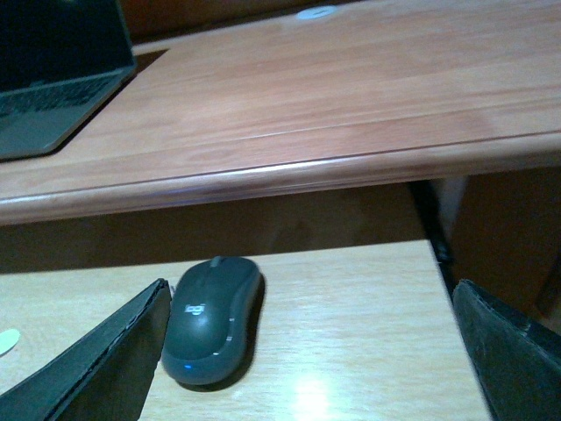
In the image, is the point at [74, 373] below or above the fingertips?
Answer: below
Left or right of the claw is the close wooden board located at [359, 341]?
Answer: right
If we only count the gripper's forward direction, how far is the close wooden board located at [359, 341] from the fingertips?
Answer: approximately 78 millimeters
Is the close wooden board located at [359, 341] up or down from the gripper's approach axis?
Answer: down
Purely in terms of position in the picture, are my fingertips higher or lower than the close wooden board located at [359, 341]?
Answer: higher
